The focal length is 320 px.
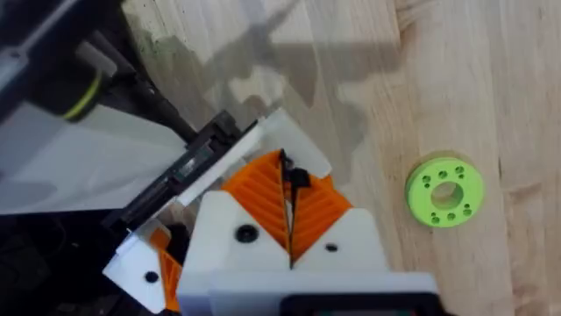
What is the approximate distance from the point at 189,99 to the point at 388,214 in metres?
0.288

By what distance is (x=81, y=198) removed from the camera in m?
0.170

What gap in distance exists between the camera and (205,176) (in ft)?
0.655

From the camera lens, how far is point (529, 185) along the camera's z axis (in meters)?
0.395

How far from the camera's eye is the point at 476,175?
1.226 feet

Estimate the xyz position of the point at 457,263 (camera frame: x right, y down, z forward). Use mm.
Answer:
(233, 148, 431)

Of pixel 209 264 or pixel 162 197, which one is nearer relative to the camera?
pixel 209 264

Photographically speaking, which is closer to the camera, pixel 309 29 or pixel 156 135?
pixel 156 135

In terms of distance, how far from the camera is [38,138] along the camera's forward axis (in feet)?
0.417

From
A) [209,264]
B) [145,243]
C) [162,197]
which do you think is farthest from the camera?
[145,243]

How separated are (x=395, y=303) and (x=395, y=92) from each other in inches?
11.93

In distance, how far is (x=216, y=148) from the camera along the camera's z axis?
195 millimetres

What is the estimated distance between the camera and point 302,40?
0.357 metres

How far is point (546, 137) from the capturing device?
37.7 centimetres

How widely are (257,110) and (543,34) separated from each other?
323mm

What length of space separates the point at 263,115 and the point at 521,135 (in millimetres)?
305

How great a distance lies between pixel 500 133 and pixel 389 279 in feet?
1.160

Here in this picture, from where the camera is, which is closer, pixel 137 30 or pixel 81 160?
pixel 81 160

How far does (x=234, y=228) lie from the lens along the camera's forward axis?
14.2 cm

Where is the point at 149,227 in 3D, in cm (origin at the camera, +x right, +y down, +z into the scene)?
(-10.0, 5.5, 23.9)

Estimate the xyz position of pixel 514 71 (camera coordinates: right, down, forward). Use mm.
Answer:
(257, -91, 358)

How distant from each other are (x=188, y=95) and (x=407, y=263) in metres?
0.359

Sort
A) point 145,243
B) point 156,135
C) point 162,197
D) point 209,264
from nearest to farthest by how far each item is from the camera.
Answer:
point 209,264 → point 156,135 → point 162,197 → point 145,243
